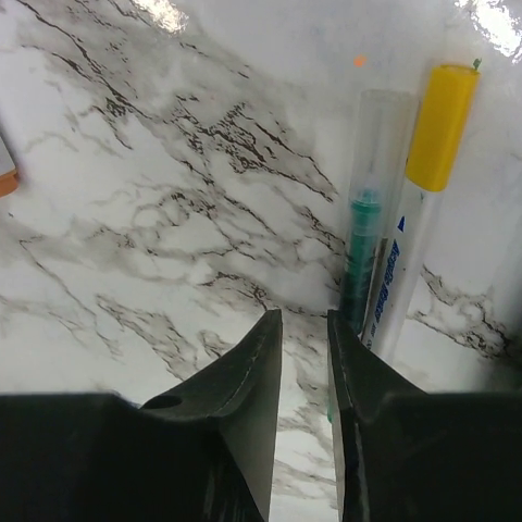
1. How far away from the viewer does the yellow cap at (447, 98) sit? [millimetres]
105 millimetres from the camera.
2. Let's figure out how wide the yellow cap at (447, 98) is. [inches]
My estimate is 0.5 inches.
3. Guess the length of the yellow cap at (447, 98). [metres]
0.031 metres.
